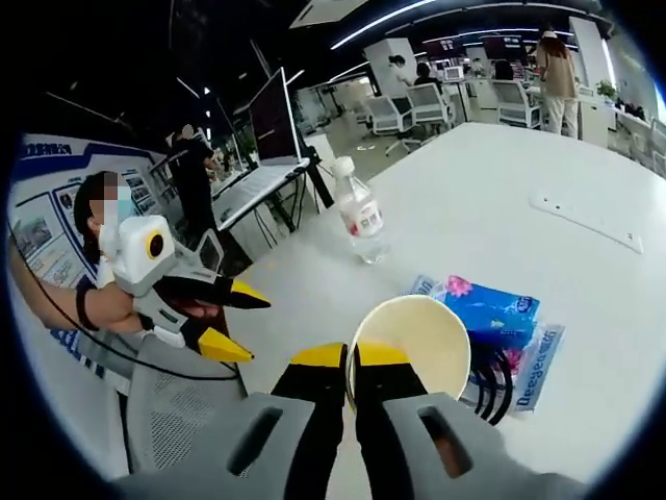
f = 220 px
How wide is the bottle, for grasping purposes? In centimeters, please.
A grasp on the bottle requires a jaw opening of about 5.1 cm.
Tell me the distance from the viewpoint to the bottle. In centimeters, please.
In camera coordinates, the bottle has a depth of 29.2 cm.
